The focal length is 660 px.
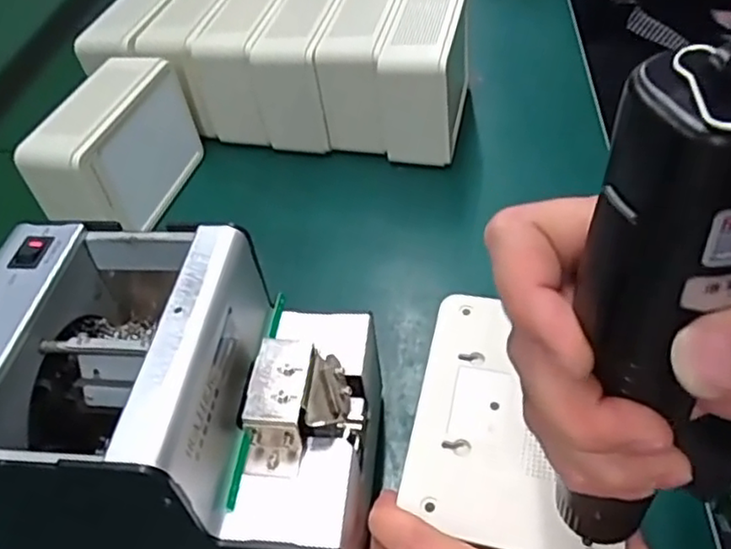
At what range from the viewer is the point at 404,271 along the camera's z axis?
1.610 feet

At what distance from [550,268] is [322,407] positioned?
163 millimetres

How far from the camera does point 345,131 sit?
55.6 centimetres

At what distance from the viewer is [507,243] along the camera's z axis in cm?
18.7

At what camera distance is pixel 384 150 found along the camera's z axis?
56.1 centimetres

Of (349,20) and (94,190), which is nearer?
(94,190)

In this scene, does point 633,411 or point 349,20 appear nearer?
point 633,411

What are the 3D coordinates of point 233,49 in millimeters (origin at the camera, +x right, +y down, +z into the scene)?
(-107, -182, 525)

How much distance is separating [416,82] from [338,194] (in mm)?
115

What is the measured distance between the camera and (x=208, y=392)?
28.2cm

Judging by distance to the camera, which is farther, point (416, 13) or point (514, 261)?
point (416, 13)

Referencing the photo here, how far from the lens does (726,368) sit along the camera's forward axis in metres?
0.149

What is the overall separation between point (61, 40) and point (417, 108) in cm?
134.7

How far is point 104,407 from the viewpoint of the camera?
0.313 m

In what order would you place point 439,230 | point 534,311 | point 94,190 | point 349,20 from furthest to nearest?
point 349,20 > point 439,230 > point 94,190 > point 534,311

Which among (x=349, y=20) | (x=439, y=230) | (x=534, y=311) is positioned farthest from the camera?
(x=349, y=20)

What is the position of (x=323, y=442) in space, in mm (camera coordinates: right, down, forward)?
(-20, 77, 315)

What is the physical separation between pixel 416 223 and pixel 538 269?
34.7 cm

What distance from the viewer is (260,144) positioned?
1.944 ft

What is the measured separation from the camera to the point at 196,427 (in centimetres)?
27.1

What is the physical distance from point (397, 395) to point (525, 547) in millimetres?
137

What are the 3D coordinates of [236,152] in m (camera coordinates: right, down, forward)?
(-0.117, -0.111, 0.594)

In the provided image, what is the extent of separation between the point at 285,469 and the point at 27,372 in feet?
0.403
